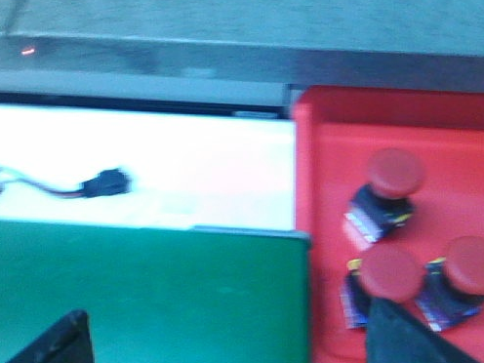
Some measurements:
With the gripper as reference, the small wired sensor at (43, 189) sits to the left.
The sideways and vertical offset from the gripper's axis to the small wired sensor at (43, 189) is 163 mm to the left and 60 mm down.
